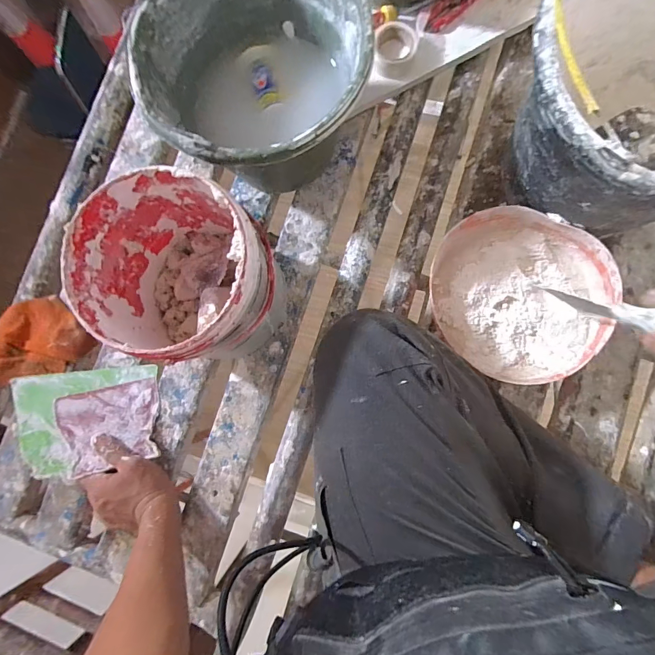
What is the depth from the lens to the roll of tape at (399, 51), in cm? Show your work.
Edges: (397, 20), (397, 75)
Physical size across the view ≈ 7.6 cm
Size in pixels = 75 - 20 = 55 px
Focal length ≈ 380 px
Depth = focal length · physical size / size in pixels = 380 · 7.6 / 55 = 52.5 cm
